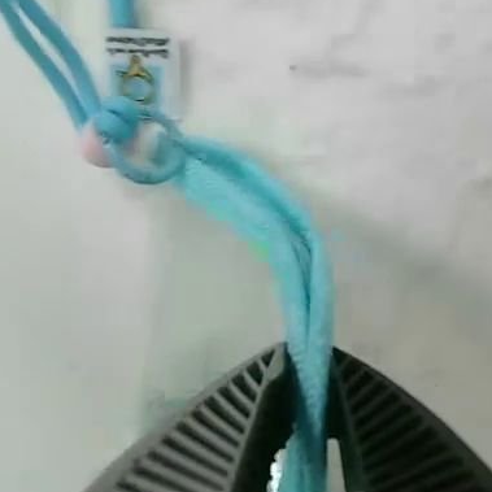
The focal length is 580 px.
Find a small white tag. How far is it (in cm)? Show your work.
Location: (142, 56)
Endpoints: (144, 30), (144, 104)
Apparent size = 104 − 30 = 74 px
Actual size ≈ 2.5 cm
Distance from the camera = focal length × actual size / apparent size = 580 × 2.5 / 74 = 19.6 cm
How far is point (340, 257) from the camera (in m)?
0.20
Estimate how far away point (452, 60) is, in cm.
17.0
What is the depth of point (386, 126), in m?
0.18
